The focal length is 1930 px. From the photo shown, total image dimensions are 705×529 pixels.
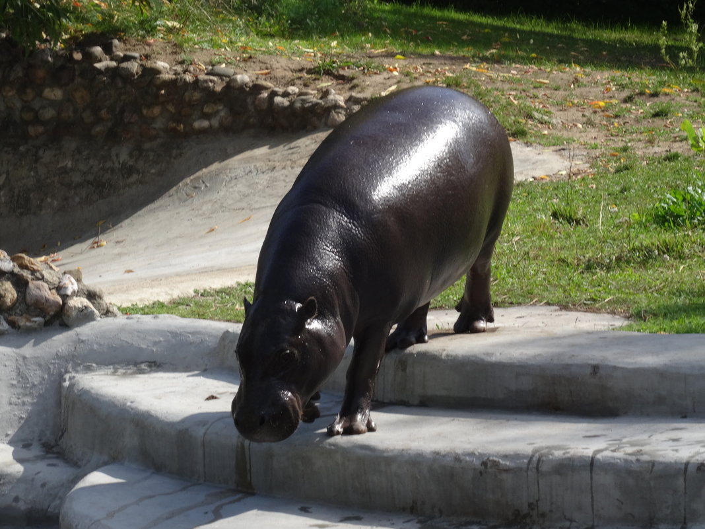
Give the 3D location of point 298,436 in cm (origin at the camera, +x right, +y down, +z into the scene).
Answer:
(-22, 69, 775)

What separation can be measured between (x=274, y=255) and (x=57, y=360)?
3.61m

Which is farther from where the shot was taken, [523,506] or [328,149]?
[328,149]

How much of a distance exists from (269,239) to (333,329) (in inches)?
28.7

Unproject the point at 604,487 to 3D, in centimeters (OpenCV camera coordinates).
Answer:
(82, 72, 629)

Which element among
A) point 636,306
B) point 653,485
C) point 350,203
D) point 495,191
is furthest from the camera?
point 636,306

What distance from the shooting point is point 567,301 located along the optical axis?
39.3ft

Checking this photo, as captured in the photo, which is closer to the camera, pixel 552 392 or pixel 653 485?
pixel 653 485

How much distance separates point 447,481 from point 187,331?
4.23 meters

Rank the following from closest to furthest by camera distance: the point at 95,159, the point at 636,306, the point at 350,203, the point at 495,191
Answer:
the point at 350,203
the point at 495,191
the point at 636,306
the point at 95,159

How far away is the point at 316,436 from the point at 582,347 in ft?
4.40

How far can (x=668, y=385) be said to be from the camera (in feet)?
24.6

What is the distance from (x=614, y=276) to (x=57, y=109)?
45.9 feet

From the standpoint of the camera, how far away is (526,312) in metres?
11.6

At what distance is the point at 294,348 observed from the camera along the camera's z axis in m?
6.73

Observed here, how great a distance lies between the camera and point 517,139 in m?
22.8

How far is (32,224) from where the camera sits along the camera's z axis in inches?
989

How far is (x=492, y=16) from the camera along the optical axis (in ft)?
140

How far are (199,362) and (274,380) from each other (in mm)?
4016

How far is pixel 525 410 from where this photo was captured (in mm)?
8133

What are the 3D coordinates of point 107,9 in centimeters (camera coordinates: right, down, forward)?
(-337, -351, 2656)

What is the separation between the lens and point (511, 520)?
6660 mm

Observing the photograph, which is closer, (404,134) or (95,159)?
(404,134)
